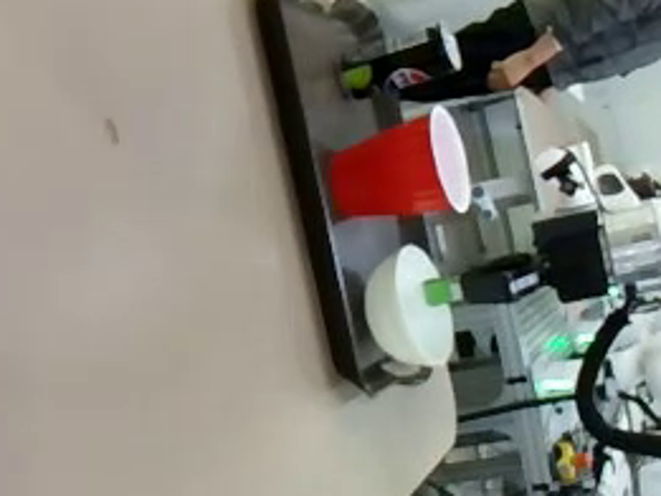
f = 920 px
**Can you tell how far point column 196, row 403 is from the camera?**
57.1 centimetres

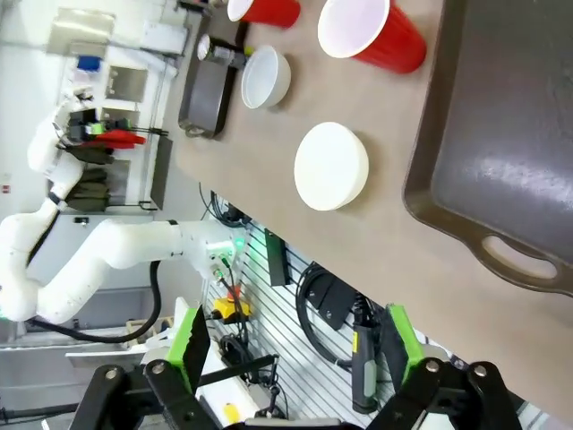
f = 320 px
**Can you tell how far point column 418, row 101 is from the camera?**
34.6 centimetres

